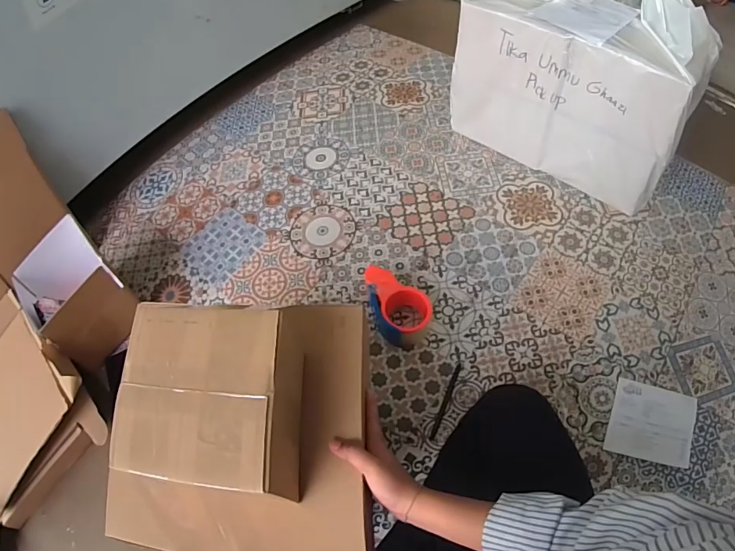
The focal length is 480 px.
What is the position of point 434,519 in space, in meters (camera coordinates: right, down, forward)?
(0.054, 0.248, 0.442)

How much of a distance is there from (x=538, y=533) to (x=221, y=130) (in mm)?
1139

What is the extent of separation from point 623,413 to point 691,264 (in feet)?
1.214

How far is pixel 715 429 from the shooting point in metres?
0.621

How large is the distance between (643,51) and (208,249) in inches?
35.90

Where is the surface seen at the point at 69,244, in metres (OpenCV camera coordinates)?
(-0.579, -0.042, 0.790)

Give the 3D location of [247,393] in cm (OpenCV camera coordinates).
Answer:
(-11.4, 10.7, 42.3)

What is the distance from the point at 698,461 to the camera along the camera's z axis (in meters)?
0.602

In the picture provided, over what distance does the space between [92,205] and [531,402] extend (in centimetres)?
106.3

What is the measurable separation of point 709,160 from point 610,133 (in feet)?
1.498

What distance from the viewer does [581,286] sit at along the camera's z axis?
2.690 ft

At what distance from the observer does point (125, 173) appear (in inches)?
43.43

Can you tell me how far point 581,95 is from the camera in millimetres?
774

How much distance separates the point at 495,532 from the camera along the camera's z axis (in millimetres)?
400

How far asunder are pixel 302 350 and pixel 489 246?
0.485 m

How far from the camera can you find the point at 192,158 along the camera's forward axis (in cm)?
114.1

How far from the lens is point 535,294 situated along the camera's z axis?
2.711 feet

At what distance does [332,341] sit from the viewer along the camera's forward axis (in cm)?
54.5
